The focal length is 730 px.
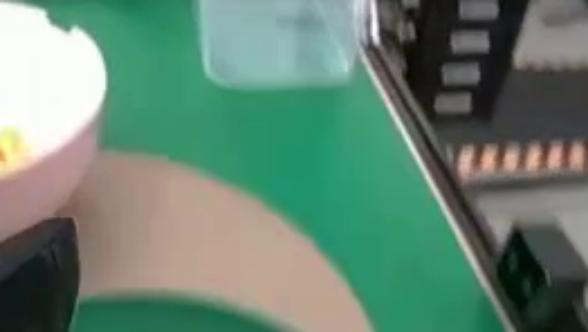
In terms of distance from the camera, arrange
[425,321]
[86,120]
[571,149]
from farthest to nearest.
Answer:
[571,149] → [425,321] → [86,120]

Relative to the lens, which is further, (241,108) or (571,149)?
(571,149)

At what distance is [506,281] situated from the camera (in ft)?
1.42

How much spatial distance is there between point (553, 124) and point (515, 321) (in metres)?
1.86

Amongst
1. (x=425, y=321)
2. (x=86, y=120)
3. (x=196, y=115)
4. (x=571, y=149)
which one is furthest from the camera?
(x=571, y=149)

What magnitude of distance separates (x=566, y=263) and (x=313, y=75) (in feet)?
0.90

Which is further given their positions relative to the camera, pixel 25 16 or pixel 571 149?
pixel 571 149

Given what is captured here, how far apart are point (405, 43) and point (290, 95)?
275 millimetres

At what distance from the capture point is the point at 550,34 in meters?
2.64

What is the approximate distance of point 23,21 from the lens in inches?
18.05

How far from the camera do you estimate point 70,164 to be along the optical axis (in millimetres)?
388

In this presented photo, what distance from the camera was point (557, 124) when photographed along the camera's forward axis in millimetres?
2169

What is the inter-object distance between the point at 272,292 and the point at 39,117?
0.19 meters

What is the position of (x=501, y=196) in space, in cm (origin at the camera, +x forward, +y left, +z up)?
(189.0, -53.4, -7.6)

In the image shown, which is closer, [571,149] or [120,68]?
[120,68]

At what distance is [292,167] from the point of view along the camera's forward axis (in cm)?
51.6

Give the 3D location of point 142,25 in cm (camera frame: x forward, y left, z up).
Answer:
(64.5, 13.6, 12.6)

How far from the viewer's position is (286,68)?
0.59 meters

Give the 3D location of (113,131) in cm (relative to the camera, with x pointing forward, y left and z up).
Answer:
(52.7, 13.2, 2.6)

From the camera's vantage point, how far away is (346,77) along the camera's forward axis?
2.004 feet

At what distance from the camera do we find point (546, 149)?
206.9cm

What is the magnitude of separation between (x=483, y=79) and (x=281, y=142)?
411 millimetres

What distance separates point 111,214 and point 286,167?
0.13 m
